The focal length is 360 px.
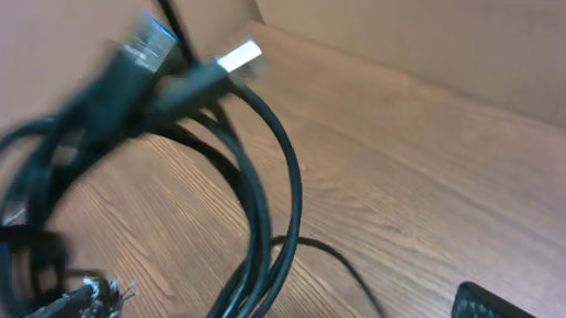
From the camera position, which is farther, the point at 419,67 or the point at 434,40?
the point at 419,67

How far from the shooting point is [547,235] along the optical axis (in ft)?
1.348

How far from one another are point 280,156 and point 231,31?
0.482 metres

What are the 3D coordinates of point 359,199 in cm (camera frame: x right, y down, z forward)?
(11.3, 6.0, 52.5)

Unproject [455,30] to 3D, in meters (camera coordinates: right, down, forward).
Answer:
(0.249, -0.185, 0.509)

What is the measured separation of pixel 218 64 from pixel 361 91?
0.586 metres

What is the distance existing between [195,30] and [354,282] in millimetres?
715

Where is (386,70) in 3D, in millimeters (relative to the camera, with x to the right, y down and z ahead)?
(195, -165, 668)

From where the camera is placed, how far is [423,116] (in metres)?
0.576

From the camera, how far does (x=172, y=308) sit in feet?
1.716

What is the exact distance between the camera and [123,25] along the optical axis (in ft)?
2.557

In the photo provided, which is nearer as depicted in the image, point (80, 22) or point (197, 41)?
point (80, 22)

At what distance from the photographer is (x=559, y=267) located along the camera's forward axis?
0.387m

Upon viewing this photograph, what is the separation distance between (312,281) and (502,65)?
0.400 meters

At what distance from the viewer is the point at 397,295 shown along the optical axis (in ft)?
1.401

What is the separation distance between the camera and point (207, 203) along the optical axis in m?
0.621

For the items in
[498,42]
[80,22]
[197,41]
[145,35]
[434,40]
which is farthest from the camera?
[197,41]

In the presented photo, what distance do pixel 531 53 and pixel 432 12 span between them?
145mm

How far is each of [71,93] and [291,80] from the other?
1.541ft

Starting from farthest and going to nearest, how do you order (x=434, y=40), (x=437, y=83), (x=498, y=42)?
(x=437, y=83) → (x=434, y=40) → (x=498, y=42)

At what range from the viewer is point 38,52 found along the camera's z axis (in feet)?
2.294

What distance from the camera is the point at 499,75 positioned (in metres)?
0.507

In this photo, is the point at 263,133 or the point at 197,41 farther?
the point at 197,41
